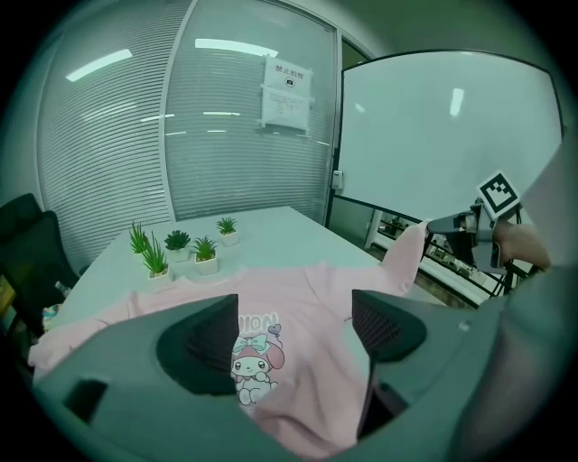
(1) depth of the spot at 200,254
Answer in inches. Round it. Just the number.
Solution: 11
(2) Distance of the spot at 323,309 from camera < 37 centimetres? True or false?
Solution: true
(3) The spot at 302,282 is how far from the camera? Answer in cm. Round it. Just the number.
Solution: 29
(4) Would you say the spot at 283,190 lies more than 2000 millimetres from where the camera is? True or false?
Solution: false
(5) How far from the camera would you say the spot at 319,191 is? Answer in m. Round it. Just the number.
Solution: 1.06
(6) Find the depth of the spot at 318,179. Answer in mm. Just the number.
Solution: 1008
